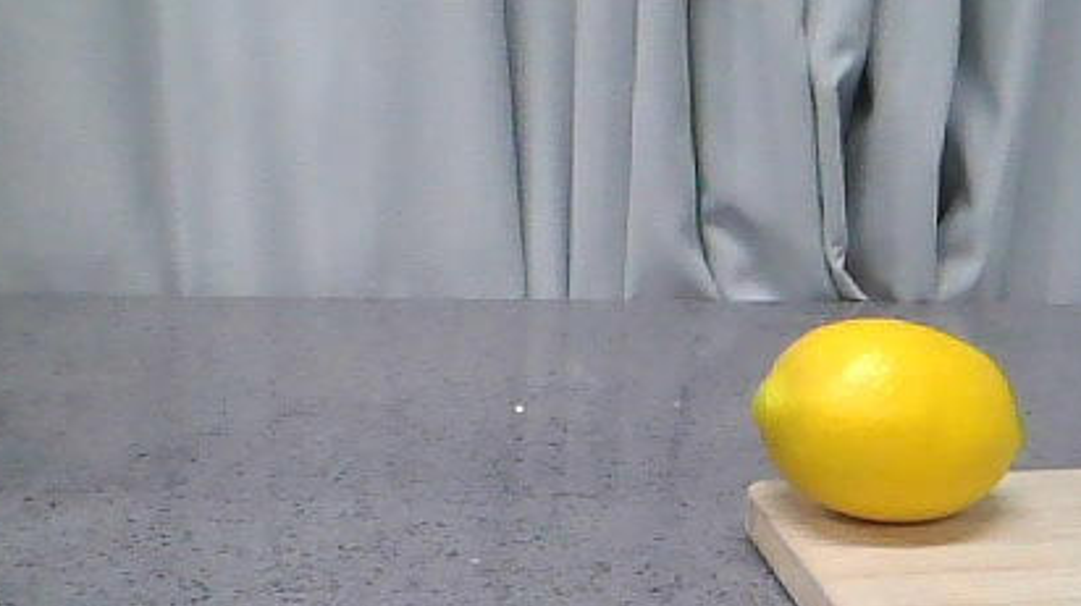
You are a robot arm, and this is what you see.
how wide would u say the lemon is 3.2 inches
